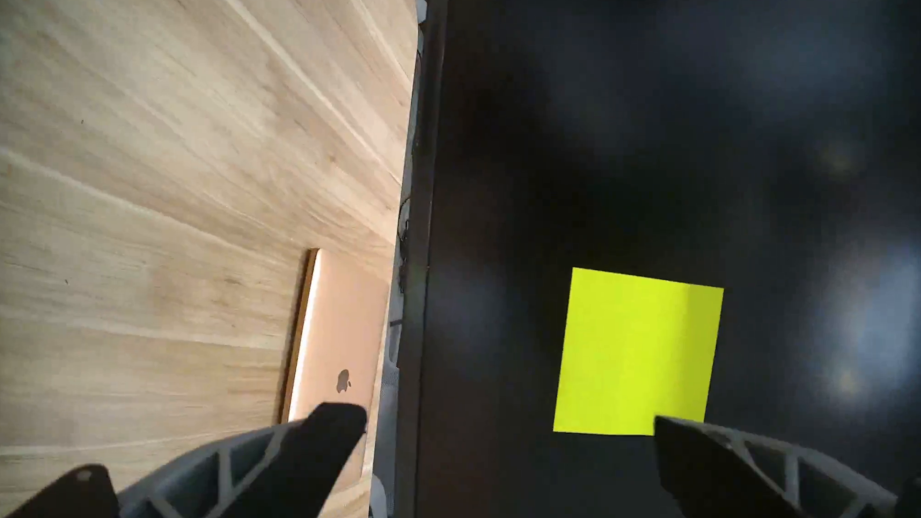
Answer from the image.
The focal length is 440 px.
If the robot clears objects from left to right in the image, which does it pick first, the gold laptop or the wide curved black monitor? -> the gold laptop
Pushing the gold laptop in a straight line until it touches the neon yellow-green sticky note: which way does the gold laptop travel in the camera's view, right or left? -> right
Which of the image's two halves, right or left, should you print if you want the neon yellow-green sticky note out of the print? -> left
